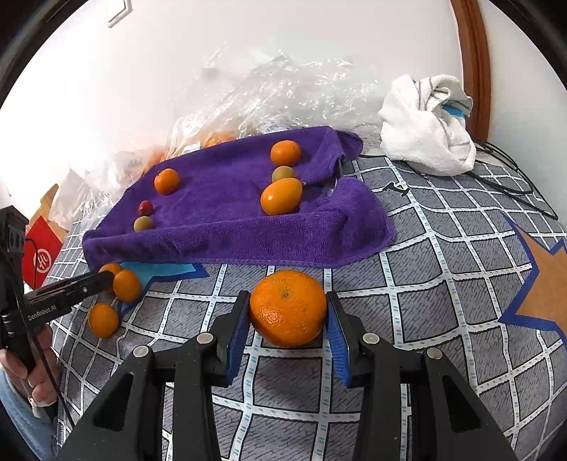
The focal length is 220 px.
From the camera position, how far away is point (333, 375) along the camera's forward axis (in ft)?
0.33

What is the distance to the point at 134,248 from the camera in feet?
0.61

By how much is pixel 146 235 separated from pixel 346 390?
203 mm

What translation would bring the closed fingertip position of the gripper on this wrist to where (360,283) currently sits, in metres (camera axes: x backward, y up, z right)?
(-0.010, 0.008, 0.048)

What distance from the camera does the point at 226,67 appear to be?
338 millimetres

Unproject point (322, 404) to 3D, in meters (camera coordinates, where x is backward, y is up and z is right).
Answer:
(-0.091, -0.086, 0.018)

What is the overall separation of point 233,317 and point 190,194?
242mm

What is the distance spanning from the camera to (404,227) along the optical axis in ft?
0.53

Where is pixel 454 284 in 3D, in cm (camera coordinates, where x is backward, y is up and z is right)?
(-11.1, -2.8, 10.9)

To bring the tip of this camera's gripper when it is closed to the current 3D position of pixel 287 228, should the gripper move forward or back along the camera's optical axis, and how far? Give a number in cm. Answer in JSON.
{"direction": "forward", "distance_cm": 1.9}

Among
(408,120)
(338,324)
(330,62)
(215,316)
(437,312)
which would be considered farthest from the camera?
(330,62)

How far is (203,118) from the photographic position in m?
0.38

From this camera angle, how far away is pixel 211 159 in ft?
1.06

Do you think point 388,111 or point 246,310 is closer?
point 246,310

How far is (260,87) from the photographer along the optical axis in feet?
1.15

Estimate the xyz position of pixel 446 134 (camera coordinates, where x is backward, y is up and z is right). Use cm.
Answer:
(-17.7, 12.0, 18.0)

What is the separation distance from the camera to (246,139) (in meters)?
0.31

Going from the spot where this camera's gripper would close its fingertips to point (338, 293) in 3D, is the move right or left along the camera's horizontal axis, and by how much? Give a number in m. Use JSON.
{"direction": "right", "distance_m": 0.032}

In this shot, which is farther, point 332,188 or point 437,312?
point 332,188

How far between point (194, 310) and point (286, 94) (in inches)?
14.86

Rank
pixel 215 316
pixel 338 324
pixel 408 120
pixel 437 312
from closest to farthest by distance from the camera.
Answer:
pixel 338 324 → pixel 437 312 → pixel 215 316 → pixel 408 120

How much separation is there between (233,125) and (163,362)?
42.8cm

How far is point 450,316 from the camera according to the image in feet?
0.32

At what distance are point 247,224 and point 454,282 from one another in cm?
15.2

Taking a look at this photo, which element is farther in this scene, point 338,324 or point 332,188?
point 332,188

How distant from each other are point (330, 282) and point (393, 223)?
77 millimetres

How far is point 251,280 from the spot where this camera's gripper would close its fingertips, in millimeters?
44
